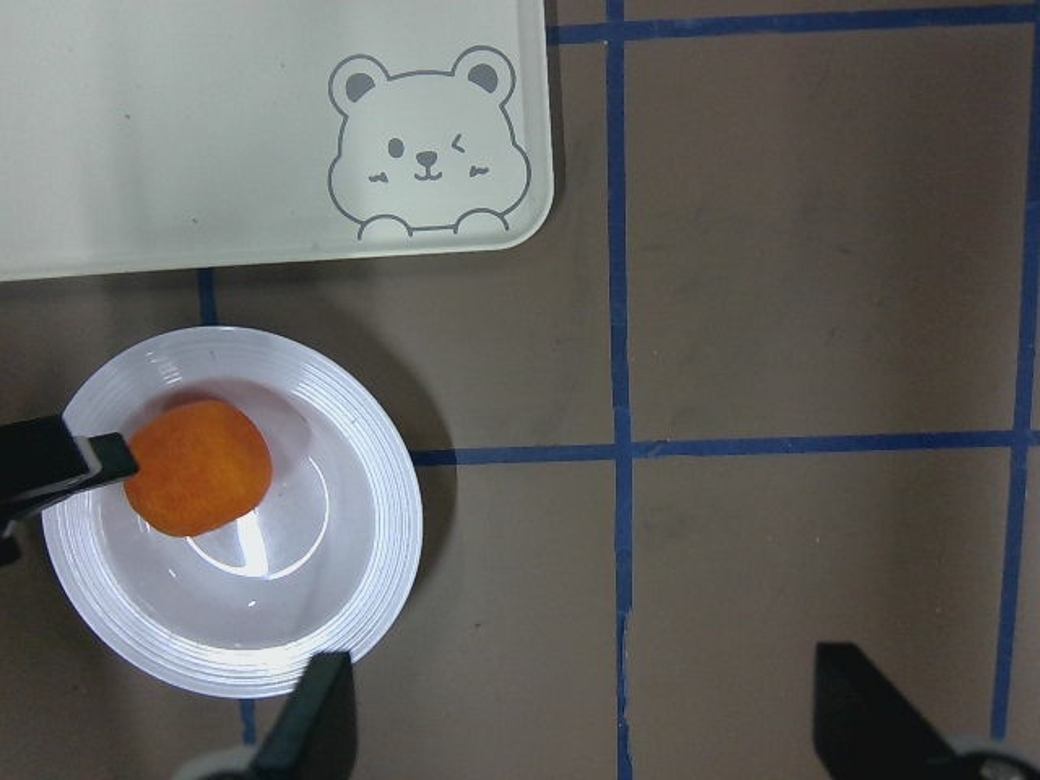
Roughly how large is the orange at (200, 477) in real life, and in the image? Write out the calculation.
Actual span ≈ 6.9 cm
Edges: (167, 411), (223, 523)
Apparent span = √((223 − 167)² + (523 − 411)²) = 125 px
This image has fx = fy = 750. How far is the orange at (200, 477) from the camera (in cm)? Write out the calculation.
Distance from the camera = focal length × actual span ÷ apparent span = 750 × 6.9 ÷ 125 = 41.4 cm
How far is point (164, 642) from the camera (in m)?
0.453
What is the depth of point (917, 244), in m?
0.432
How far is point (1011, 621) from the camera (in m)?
0.468
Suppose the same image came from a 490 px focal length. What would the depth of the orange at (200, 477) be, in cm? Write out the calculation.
Distance from the camera = focal length × actual span ÷ apparent span = 490 × 6.9 ÷ 125 = 27.0 cm
